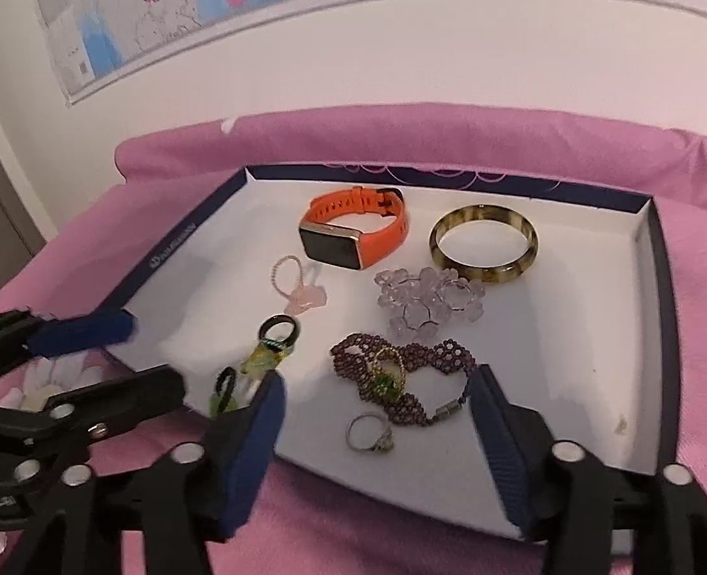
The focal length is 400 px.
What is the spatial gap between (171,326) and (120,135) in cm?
49.2

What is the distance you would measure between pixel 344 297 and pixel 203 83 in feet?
1.104

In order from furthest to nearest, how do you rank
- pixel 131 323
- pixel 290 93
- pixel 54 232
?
pixel 54 232 → pixel 290 93 → pixel 131 323

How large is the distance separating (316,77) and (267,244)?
0.174 metres

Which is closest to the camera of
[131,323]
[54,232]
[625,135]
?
[131,323]

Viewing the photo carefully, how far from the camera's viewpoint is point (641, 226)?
0.180 m

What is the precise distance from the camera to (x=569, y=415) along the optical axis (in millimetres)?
135

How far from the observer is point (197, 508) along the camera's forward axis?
0.064m

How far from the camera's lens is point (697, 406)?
0.379ft

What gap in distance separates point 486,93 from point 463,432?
0.802 ft

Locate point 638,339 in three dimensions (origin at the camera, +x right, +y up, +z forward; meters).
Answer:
(0.131, -0.025, 0.147)

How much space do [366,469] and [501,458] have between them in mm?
74

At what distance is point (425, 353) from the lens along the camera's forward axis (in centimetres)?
17.3

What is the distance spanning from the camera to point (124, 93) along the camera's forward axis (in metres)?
0.458

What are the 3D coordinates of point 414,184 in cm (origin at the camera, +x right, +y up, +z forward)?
(3.9, 6.6, 24.6)

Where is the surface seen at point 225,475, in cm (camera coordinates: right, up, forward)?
(-2.7, -3.9, 7.2)

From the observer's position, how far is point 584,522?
52 mm

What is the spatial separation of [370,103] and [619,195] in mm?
221

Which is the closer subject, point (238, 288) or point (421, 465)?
point (421, 465)

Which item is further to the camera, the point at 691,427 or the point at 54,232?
the point at 54,232

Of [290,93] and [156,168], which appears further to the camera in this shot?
[156,168]

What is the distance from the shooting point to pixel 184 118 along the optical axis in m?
0.437

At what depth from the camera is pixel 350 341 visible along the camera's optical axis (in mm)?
183
